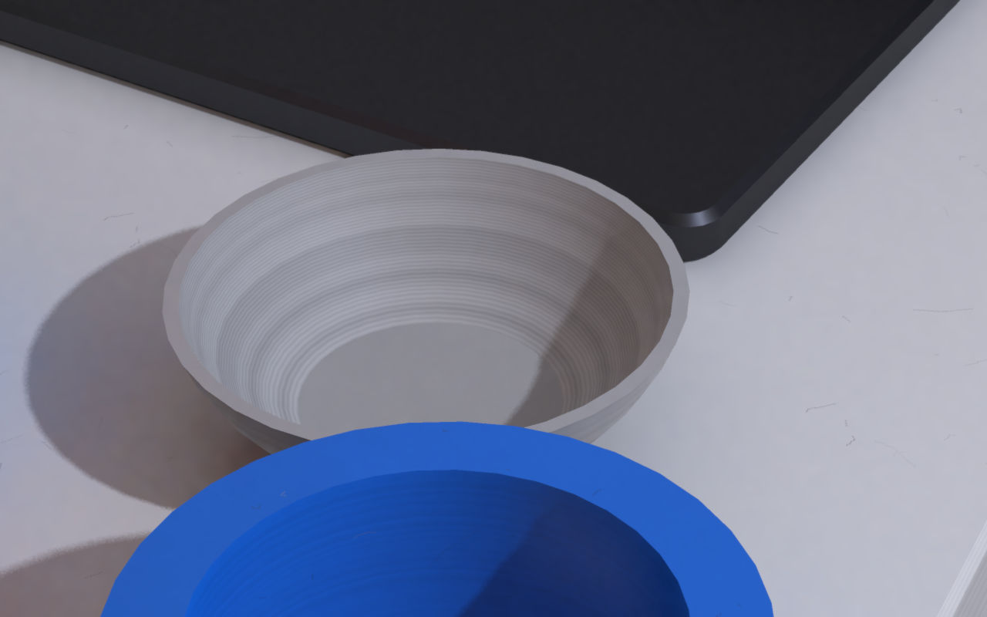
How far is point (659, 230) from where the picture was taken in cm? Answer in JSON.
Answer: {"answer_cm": 51.7}
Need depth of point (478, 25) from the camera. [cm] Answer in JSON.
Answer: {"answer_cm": 62.0}
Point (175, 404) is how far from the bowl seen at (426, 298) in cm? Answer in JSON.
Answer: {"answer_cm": 5.5}
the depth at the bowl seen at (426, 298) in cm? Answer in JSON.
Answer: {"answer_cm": 54.0}
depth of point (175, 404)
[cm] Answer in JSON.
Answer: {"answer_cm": 52.4}
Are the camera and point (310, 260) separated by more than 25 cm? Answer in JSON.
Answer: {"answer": true}
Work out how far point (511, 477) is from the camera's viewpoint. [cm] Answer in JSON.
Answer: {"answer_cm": 42.9}
